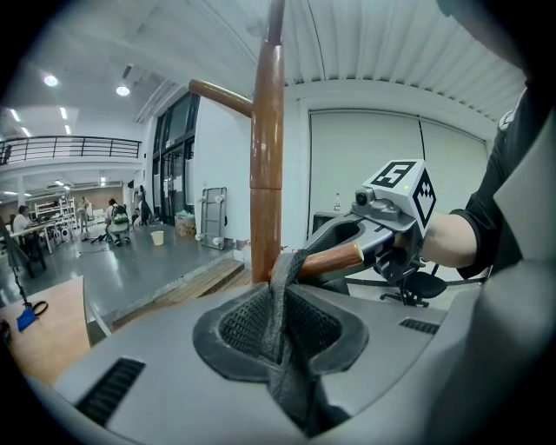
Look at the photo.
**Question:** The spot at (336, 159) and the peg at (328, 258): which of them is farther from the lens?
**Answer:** spot at (336, 159)

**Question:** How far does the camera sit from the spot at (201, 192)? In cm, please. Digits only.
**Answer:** 233.9

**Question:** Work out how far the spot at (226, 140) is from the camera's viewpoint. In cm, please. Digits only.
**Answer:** 202.6

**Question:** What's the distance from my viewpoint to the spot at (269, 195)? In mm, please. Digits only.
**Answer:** 114

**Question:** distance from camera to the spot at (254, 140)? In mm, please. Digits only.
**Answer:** 106

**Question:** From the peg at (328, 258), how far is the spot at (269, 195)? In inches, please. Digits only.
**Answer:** 2.9

